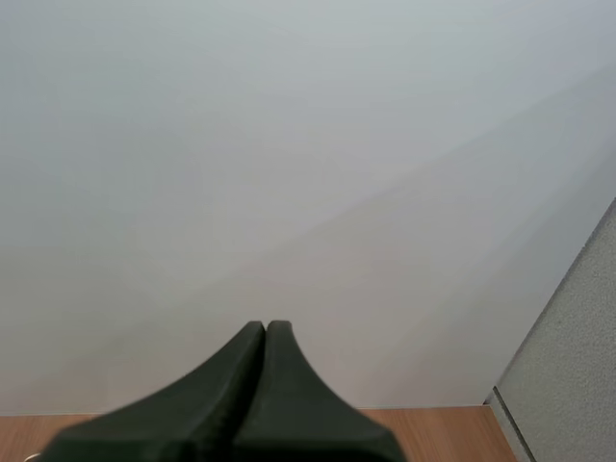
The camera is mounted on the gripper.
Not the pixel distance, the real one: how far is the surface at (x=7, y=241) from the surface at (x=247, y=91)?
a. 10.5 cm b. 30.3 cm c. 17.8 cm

b

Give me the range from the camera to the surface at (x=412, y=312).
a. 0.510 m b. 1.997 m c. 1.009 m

a

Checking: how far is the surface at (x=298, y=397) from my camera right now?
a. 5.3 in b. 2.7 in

b

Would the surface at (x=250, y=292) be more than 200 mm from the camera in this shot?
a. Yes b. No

a

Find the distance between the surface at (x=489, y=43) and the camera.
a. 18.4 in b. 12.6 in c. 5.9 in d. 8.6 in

b

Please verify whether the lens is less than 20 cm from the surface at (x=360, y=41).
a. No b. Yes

a

